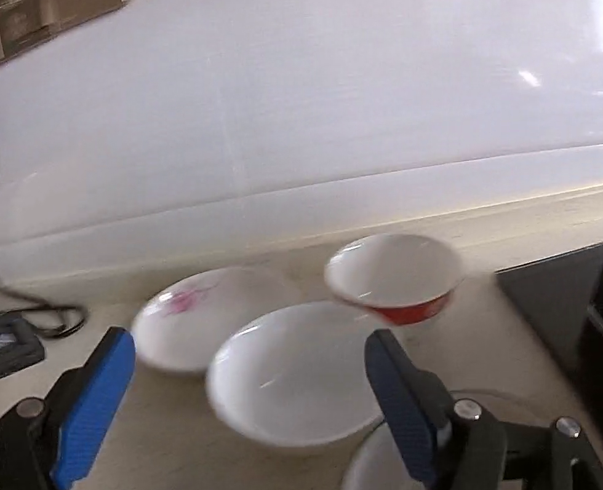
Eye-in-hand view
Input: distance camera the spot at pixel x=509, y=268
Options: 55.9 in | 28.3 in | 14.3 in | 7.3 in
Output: 14.3 in
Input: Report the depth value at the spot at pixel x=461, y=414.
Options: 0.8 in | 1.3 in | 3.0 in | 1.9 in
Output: 3.0 in
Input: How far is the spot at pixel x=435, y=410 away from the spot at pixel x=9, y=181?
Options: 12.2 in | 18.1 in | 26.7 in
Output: 18.1 in
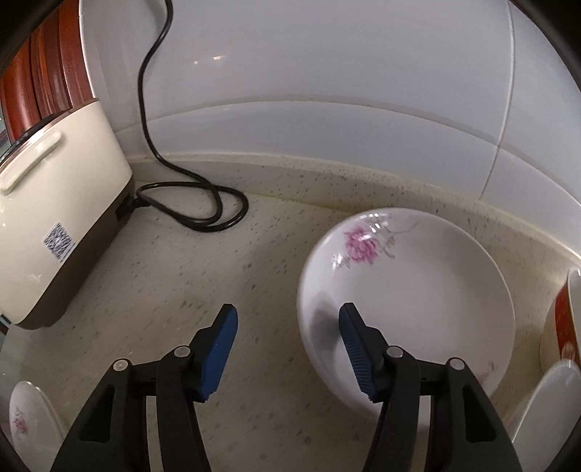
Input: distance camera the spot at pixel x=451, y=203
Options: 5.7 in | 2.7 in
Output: 5.7 in
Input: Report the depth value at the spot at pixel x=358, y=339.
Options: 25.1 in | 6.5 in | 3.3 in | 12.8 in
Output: 3.3 in
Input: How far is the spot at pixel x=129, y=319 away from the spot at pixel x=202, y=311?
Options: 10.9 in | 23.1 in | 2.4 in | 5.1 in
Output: 2.4 in
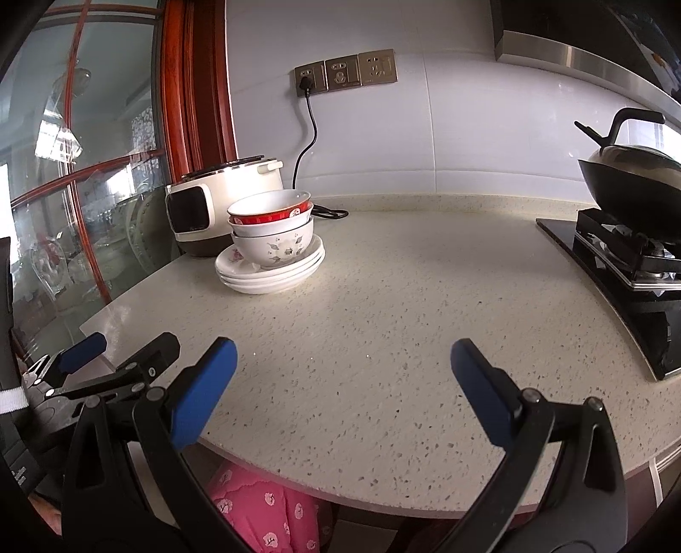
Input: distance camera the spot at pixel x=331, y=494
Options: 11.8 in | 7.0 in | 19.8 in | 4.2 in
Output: 4.2 in
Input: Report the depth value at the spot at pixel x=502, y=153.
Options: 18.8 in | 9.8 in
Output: 18.8 in
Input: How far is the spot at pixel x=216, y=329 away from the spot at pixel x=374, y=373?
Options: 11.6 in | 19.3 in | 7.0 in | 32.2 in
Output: 7.0 in
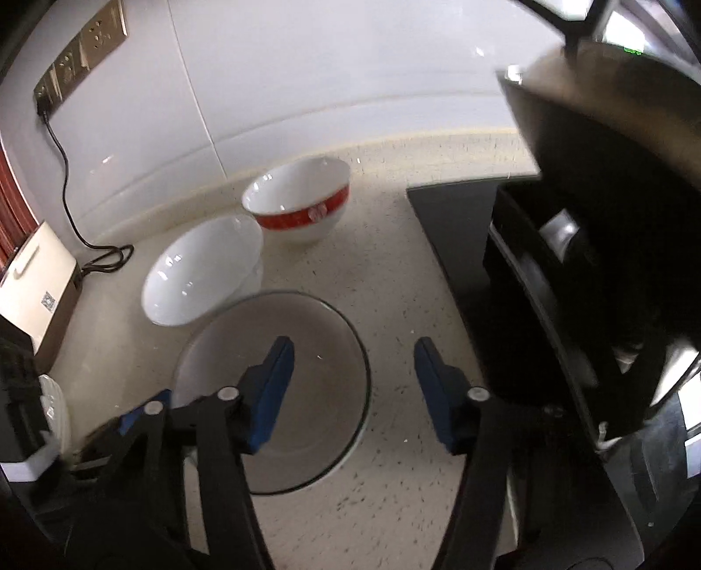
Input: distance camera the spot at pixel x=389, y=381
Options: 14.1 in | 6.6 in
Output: 6.6 in
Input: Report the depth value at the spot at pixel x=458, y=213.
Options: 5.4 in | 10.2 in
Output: 10.2 in
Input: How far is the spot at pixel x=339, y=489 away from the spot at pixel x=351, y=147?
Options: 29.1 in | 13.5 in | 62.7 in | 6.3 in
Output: 13.5 in
